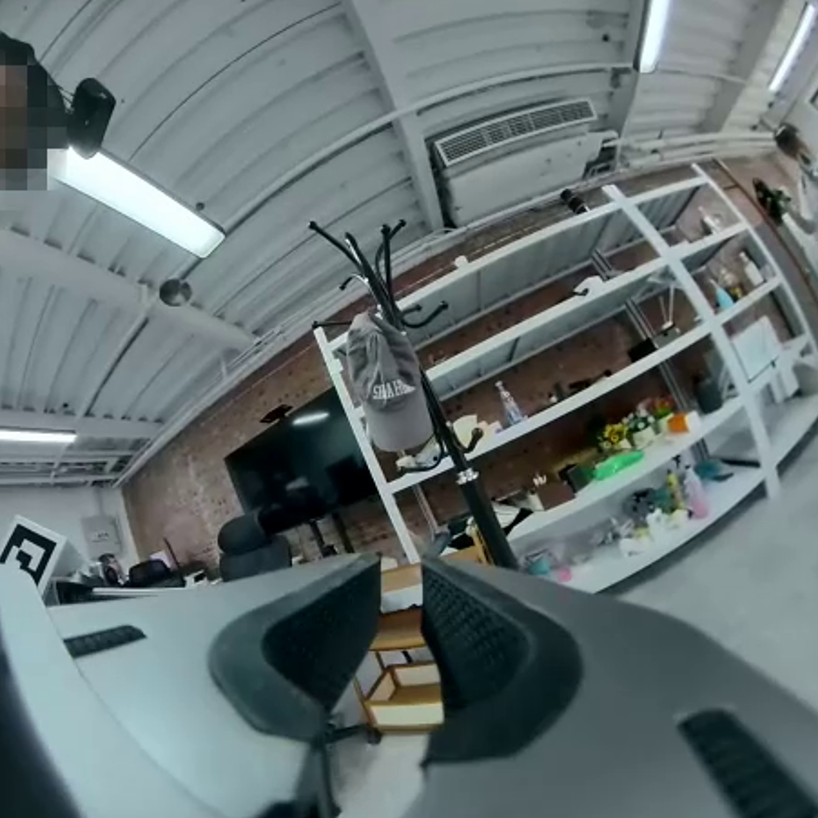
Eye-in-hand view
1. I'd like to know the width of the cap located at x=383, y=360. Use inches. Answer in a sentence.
The real-world width of the cap located at x=383, y=360 is close to 5 in.
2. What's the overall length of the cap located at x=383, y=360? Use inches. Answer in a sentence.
Lengthwise, the cap located at x=383, y=360 comes in at around 10 in.
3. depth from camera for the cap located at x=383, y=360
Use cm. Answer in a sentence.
The cap located at x=383, y=360 is at a depth of 50 cm.
